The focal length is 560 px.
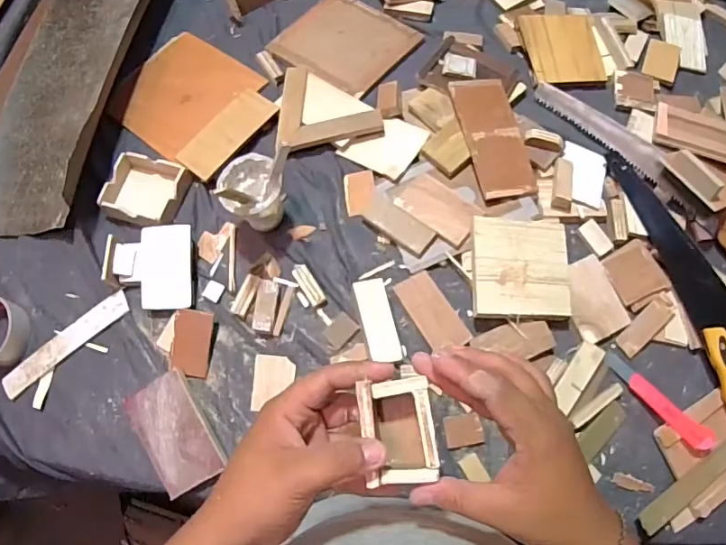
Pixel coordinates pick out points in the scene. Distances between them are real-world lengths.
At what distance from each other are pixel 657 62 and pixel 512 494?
0.742 m

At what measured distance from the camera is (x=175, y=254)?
2.063 feet

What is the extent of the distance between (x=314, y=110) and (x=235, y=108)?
10.6cm

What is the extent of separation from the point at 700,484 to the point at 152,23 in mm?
1013

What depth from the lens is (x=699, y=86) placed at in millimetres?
749

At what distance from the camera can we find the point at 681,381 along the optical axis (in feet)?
2.013

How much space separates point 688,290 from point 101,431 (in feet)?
2.508

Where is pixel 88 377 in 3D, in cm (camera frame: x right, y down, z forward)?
(-34.3, 11.5, 62.1)

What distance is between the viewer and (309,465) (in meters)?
0.290

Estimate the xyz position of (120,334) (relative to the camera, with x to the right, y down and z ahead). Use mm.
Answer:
(-300, 66, 635)

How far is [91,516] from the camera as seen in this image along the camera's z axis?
1016mm

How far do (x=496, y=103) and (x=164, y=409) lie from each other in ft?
1.803

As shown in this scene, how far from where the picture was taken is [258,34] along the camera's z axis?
0.770 meters

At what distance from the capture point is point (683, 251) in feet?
2.159

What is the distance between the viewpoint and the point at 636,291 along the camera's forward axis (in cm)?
63.4

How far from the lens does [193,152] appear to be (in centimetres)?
68.1

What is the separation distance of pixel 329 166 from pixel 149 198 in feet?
0.757

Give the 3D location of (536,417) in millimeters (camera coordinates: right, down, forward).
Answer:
(97, 80, 292)
